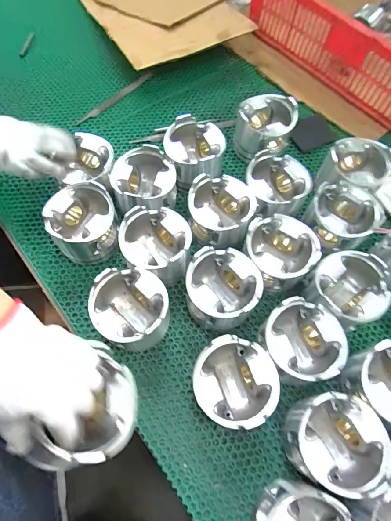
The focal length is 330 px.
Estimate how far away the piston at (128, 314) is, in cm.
52.3
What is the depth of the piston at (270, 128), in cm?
68.4
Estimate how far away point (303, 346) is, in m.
0.458
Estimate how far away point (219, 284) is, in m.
0.490
